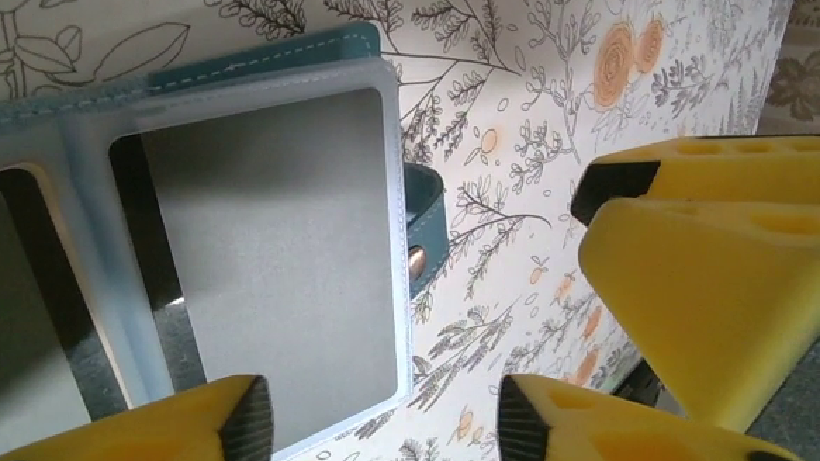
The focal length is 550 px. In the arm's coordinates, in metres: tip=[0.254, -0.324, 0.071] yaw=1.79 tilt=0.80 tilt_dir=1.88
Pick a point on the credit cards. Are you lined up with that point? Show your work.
Credit cards: pixel (272, 241)
Going straight down, the gripper lands at: (262, 317)
Offset right in the picture ≈ 0.004 m
Offset up in the picture ≈ 0.017 m
Picture right, in the arm's axes = (cos(yaw), sin(yaw)) = (cos(1.79), sin(1.79)) = (-0.217, 0.976)
Picture up, in the arm's axes = (-sin(yaw), cos(yaw)) = (-0.976, -0.217)
Move = offset right · picture right + offset up · picture up = 0.004 · (-0.217, 0.976) + 0.017 · (-0.976, -0.217) = (-0.017, 0.000) m
Target = tip + move = (0.254, -0.324) + (-0.017, 0.000) = (0.237, -0.324) m
Length of the move = √((-0.017)² + 0.000²) = 0.017 m
Lined up (within 0.02 m)? 0.017 < 0.02, so yes
